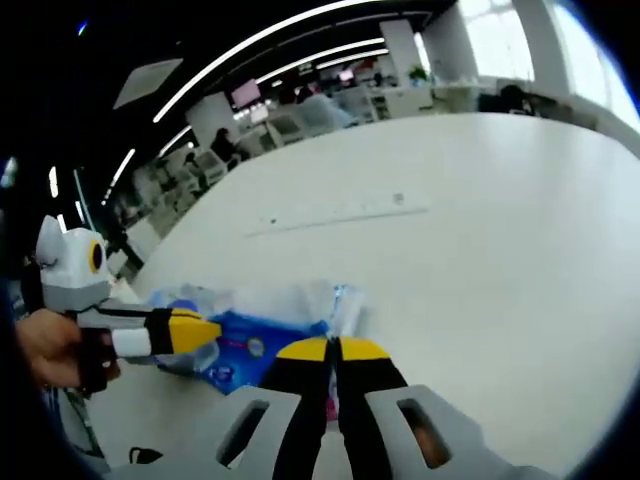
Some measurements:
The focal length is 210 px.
| pixel (247,153) camera depth (feet) | 10 |
| pixel (497,150) depth estimate (feet) | 1 |
| depth at pixel (190,106) (feet) | 11 |
| depth gap pixel (151,195) vs pixel (395,321) (feet) | 11 |
